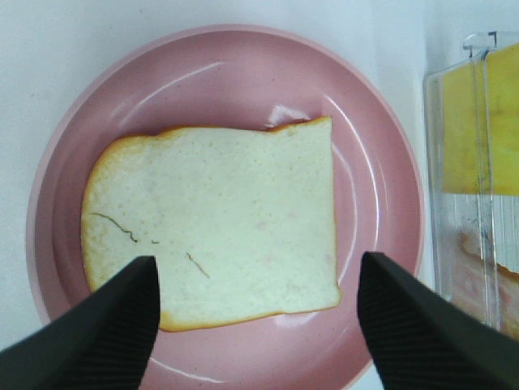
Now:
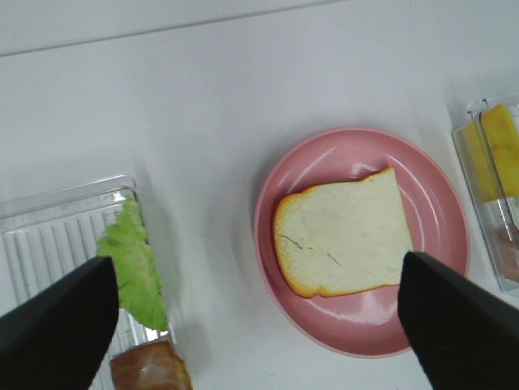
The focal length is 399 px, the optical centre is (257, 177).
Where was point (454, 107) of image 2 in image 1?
[435, 41]
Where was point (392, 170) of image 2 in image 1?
[327, 121]
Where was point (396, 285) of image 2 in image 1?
[296, 313]
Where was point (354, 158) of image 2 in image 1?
[269, 91]
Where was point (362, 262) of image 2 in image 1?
[247, 274]
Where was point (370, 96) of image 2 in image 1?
out of view
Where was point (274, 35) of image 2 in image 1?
out of view
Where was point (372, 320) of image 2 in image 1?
[249, 363]
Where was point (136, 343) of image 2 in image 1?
out of view
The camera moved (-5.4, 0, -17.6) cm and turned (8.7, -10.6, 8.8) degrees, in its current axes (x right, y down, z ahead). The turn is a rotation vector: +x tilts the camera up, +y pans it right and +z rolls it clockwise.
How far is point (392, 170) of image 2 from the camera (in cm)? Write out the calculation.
Match in image 1: (327, 121)
Lens distortion: small
Corrected for the turn = (327, 121) rotated by (-8.7, 10.6, -8.8) degrees = (400, 164)
Disparity in x = 400 - 392 = 8 px, too small to triangulate
Depth by eye ≈ 39.4 cm
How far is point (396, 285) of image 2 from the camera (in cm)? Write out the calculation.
Match in image 1: (296, 313)
Lens distortion: small
Corrected for the turn = (296, 313) rotated by (-8.7, 10.6, -8.8) degrees = (406, 378)
Disparity in y = 378 - 285 = 93 px
Pixels from centre = 378 - 177 = 201 px
Depth = (focal length × move down - pixels from centre × move ahead) / disparity = (399 × 0 - 201 × (-17.6)) / 93 = (0 - (-3537.6)) / 93 = 3537.6 / 93 = 38.0 cm
